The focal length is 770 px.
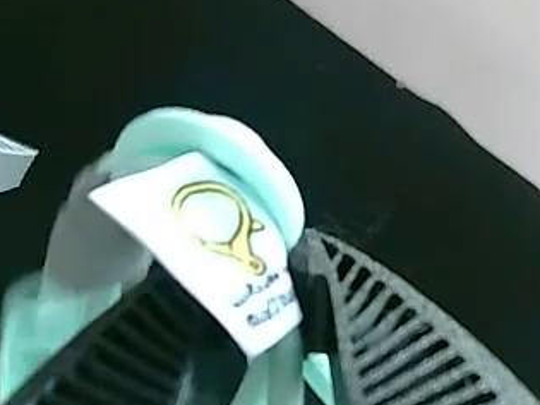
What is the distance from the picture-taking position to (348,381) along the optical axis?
0.315 feet

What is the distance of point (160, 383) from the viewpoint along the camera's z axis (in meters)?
0.10

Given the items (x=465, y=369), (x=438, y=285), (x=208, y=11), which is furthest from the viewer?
(x=208, y=11)

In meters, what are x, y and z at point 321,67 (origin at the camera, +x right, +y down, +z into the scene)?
(0.043, -0.114, 0.647)

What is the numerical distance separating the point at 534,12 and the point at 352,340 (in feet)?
1.41

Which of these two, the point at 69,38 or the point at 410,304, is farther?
the point at 69,38

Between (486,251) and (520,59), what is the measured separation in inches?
5.37

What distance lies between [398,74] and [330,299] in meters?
0.53

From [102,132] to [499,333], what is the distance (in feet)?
1.01

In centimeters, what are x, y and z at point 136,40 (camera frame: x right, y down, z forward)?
(-11.0, -13.4, 63.8)

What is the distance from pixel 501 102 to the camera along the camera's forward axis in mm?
543

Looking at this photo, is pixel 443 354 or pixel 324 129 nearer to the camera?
pixel 443 354

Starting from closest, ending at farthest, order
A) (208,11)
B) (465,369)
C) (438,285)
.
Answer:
(465,369) < (438,285) < (208,11)

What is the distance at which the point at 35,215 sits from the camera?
0.51 m

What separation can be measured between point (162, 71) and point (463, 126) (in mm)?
243

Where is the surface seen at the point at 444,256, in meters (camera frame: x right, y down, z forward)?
(0.121, 0.038, 0.533)

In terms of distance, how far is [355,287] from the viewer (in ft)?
0.38

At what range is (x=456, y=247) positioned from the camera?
1.769 feet

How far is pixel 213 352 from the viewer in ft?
0.36

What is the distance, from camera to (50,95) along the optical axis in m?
0.58

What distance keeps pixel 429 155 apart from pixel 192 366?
513 mm

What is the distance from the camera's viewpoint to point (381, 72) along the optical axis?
25.60 inches

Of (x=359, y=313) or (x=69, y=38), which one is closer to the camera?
(x=359, y=313)
